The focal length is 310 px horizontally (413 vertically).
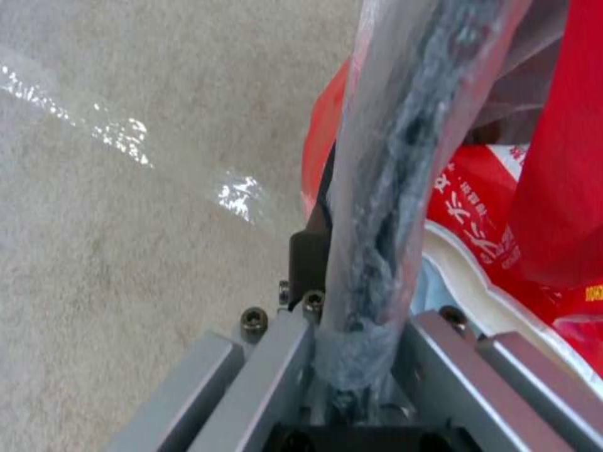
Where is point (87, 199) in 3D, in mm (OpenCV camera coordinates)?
(-274, -25, 392)

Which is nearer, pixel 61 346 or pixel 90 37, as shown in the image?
pixel 61 346

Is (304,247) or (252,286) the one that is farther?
(252,286)

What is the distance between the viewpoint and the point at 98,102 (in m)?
0.405

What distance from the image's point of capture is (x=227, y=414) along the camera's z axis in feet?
0.212

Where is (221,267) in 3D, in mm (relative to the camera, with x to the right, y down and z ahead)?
(-101, 40, 392)

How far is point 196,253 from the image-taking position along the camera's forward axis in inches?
15.45

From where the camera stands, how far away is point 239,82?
41.7cm

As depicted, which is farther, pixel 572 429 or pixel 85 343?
pixel 85 343

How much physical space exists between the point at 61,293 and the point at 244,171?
0.837ft

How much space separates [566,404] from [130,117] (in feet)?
1.514

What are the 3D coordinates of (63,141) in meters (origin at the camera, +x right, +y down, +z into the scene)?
(-0.311, -0.083, 0.398)

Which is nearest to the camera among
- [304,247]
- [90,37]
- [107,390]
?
[304,247]

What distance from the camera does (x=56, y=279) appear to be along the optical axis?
0.383 meters

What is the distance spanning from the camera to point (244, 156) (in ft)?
1.331

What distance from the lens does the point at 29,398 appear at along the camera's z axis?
0.370m

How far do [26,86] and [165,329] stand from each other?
1.014ft

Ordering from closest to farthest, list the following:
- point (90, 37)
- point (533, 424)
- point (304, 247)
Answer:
1. point (533, 424)
2. point (304, 247)
3. point (90, 37)

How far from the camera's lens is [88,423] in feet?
1.216

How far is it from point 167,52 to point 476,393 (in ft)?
1.509

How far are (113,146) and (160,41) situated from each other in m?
0.125

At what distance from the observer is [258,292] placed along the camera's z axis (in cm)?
39.2

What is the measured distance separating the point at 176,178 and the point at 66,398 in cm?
24.1
